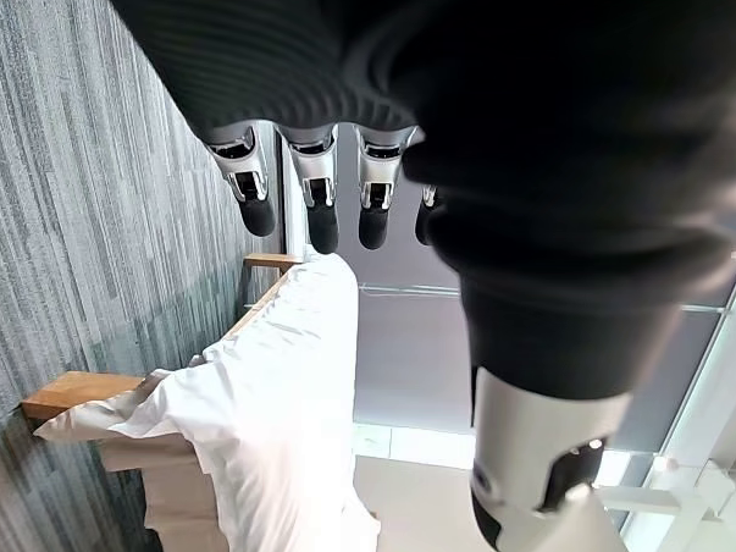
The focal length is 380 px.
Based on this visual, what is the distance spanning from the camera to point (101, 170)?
80.4 cm

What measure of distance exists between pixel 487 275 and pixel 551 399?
0.083 ft

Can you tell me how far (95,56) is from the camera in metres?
0.78

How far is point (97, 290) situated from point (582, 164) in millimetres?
950

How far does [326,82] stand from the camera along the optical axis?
7.7cm

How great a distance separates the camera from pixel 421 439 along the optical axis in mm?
1914

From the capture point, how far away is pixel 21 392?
0.64m

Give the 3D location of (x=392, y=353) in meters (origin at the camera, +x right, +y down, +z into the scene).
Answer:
(0.118, 0.378, 1.821)

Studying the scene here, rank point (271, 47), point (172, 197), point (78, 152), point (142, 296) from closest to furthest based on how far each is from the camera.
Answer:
1. point (271, 47)
2. point (78, 152)
3. point (142, 296)
4. point (172, 197)

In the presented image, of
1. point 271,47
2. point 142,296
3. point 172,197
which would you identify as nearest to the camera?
point 271,47

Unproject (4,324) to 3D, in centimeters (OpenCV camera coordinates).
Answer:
(-58.7, 7.8, 60.8)

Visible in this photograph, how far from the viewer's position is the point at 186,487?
24.98 inches

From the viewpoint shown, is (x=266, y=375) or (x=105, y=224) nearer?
(x=266, y=375)

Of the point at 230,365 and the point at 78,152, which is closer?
the point at 230,365

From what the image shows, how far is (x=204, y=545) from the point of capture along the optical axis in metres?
0.67

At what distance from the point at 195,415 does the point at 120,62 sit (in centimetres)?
76.5

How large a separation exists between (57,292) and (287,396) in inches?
18.31

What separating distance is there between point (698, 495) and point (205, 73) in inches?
114.42

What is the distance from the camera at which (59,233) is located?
0.71m

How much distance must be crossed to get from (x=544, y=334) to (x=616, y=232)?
0.02 metres

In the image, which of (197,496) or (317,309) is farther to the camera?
(317,309)

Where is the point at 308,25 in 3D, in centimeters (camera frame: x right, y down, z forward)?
(-1.0, -4.0, 6.5)

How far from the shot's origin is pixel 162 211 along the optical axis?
39.00 inches
